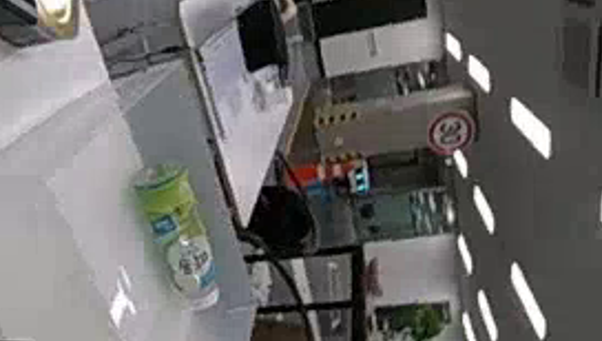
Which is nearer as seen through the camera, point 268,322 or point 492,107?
point 268,322

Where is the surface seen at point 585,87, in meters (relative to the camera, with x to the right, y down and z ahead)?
(2.151, -0.630, 3.839)

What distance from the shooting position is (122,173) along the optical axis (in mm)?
491

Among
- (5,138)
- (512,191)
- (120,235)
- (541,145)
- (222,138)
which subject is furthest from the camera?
(512,191)

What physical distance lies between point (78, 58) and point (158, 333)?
0.302 meters

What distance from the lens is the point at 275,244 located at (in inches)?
73.98

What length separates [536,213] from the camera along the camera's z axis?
5.574 m

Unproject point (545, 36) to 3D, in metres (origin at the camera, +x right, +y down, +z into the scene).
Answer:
(2.246, -1.237, 4.650)

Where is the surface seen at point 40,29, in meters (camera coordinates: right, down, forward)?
(-0.193, -0.105, 0.341)

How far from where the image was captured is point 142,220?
0.516m

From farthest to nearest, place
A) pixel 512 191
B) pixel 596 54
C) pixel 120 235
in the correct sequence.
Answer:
1. pixel 512 191
2. pixel 596 54
3. pixel 120 235

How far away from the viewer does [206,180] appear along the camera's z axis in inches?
21.08

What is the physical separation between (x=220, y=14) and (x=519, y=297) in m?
6.567

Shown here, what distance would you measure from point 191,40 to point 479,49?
21.959 feet

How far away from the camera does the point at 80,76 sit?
17.55 inches

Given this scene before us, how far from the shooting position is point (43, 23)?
1.095 feet

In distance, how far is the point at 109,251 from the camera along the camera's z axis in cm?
44.7

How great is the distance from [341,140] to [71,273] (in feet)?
26.362

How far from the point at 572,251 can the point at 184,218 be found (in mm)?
5100

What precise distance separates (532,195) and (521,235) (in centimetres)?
85.2

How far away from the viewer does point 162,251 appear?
52.1 centimetres

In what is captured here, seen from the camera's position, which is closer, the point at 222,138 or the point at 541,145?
the point at 222,138
